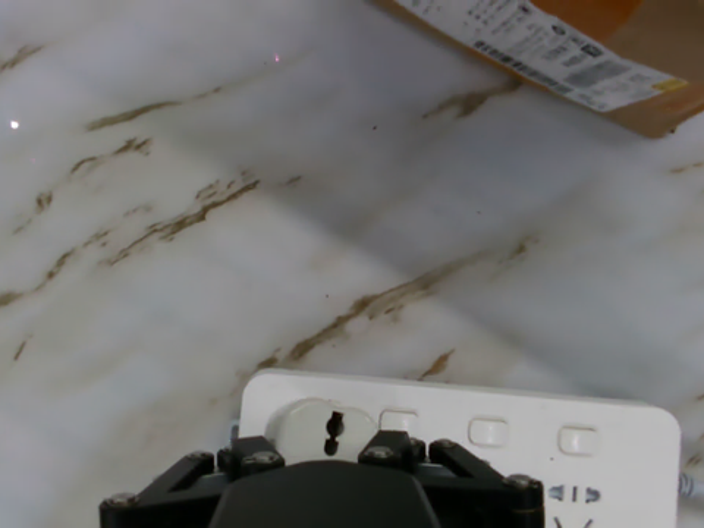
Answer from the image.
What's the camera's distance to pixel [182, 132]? It's 13.7 in away.
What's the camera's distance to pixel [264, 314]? It's 13.5 in away.
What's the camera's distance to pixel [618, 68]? It's 10.9 in away.
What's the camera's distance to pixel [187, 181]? It's 13.6 in away.
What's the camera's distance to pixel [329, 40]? It's 14.0 in away.
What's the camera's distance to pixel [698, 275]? It's 14.0 in away.
